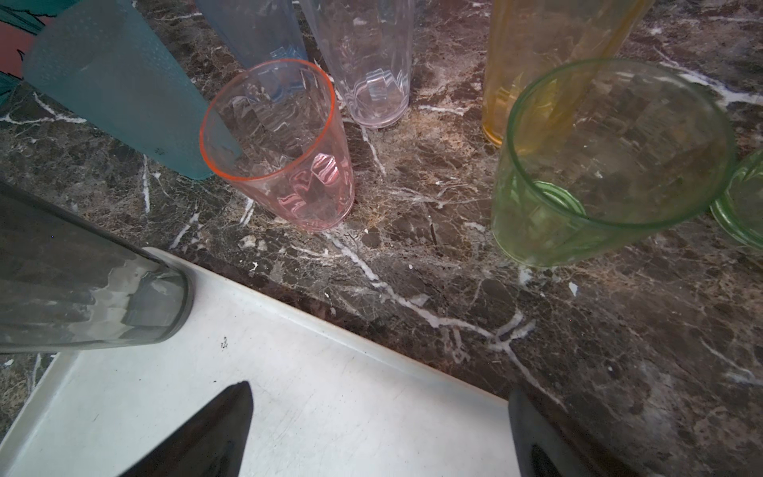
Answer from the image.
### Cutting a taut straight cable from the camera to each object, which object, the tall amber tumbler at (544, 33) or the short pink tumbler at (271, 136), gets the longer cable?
the short pink tumbler

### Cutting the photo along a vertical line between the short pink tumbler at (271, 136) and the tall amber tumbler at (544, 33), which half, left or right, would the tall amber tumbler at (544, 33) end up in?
right

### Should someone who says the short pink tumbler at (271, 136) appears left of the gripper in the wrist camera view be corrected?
no

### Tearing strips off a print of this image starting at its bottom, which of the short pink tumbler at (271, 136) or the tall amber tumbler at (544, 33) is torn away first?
the short pink tumbler

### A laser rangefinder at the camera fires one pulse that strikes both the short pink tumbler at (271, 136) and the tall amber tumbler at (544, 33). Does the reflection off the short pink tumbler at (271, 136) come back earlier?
no

